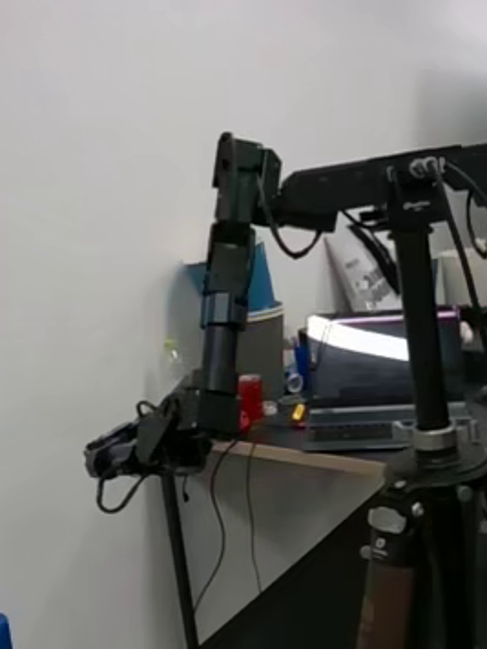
How far away does the surface at x=296, y=600 sit from the point where this was shot?
A. 2.07m B. 3.35m
A

Let me know the depth of the surface at x=486, y=61.
A. 2.08m B. 3.46m
B

I'd like the distance from the camera to the surface at x=59, y=369.
A. 1.53m B. 1.09m
A

What's the distance to the surface at x=61, y=582 from the camera position?
A. 2.85m B. 0.81m C. 1.52m D. 5.33m
C

Of the surface at x=444, y=432 and the surface at x=482, y=396, is the latter farther from the camera?
A. Yes B. No
A

Estimate the distance between the camera and the surface at x=179, y=398.
A. 1.08m B. 0.61m C. 0.35m
B

